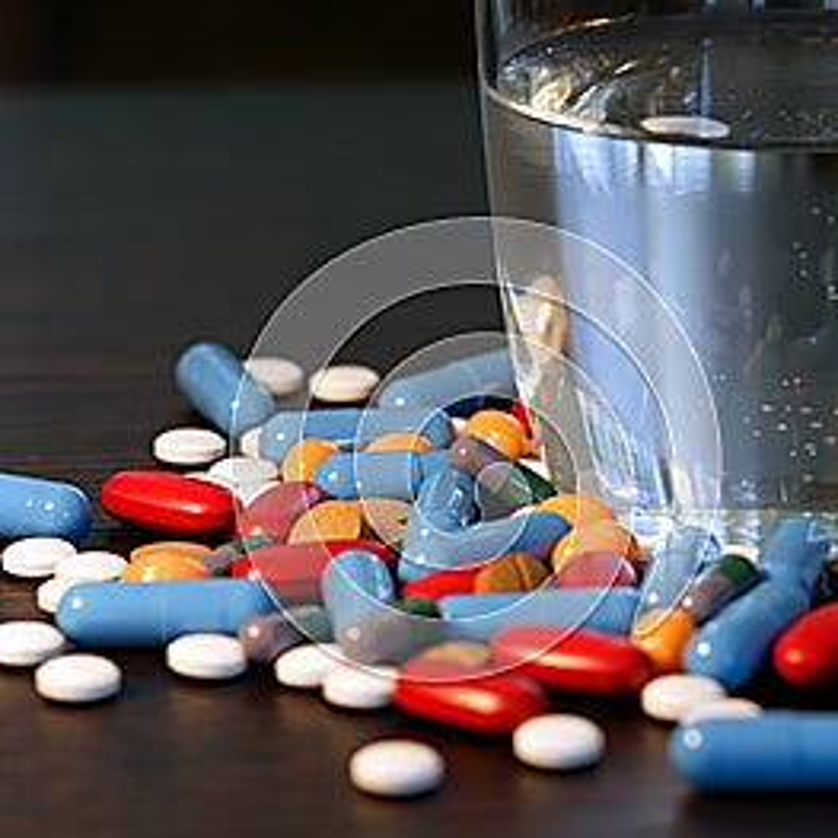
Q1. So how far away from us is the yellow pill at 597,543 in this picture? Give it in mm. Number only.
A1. 441

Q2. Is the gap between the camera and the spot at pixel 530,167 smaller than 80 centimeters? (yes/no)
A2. yes

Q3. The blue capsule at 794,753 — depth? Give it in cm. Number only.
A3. 39.4

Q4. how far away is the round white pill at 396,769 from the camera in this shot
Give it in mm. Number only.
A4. 396

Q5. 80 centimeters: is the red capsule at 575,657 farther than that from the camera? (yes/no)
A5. no

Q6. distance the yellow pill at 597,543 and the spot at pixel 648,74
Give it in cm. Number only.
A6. 5.2

